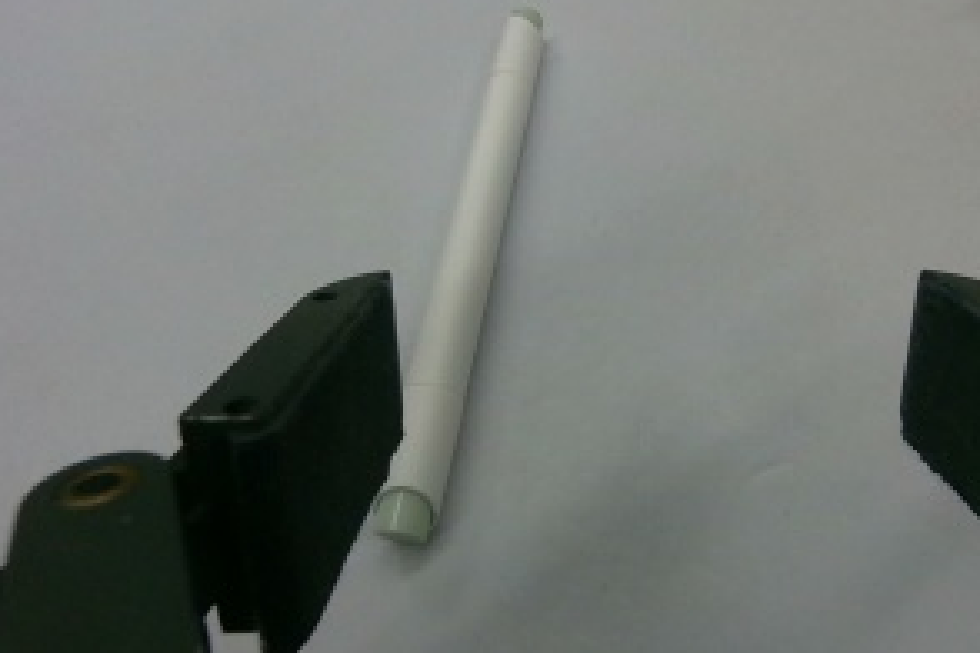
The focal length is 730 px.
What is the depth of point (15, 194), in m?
0.208
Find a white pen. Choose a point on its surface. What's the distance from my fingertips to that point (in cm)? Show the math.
Where the fingertips would meet: at (655, 311), depth ~ 11.4 cm
White pen: at (461, 278), depth ~ 16.6 cm
Forward = object depth - fingertip depth = 16.6 - 11.4 = 5.2 cm
Right of the fingertips ~ -4.0 cm
Down from the fingertips ~ -0.4 cm
Total distance = sqrt(forward**2 + right**2 + down**2) = sqrt(5.2**2 + (-4.0)**2 + (-0.4)**2) = 6.6 cm
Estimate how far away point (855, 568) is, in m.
0.130
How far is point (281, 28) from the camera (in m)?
0.238
